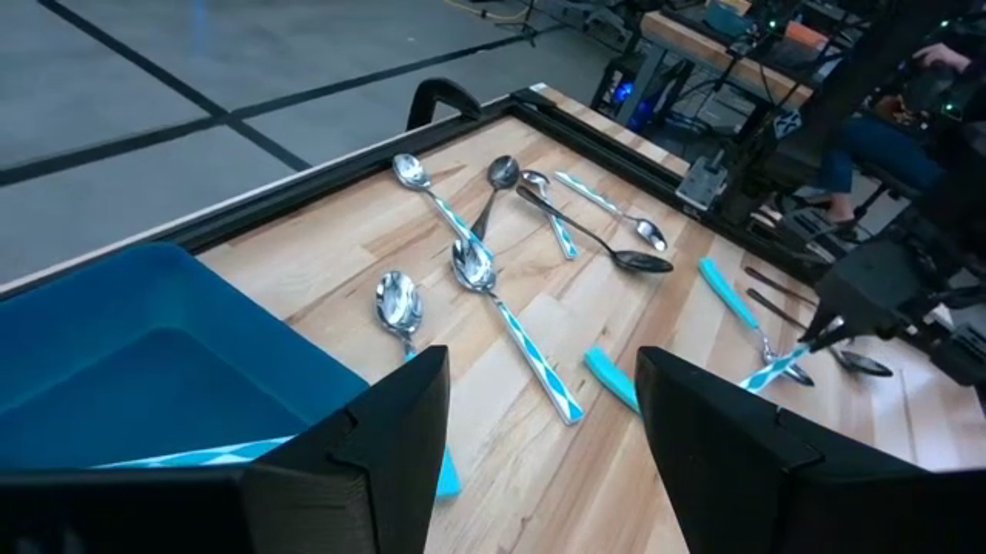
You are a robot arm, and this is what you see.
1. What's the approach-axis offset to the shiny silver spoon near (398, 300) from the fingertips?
281 millimeters.
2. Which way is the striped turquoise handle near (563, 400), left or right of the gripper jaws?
Right.
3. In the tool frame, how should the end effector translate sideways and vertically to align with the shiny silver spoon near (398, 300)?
Left: 93 millimeters / down: 98 millimeters.
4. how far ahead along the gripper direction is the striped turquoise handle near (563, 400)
243 millimeters.
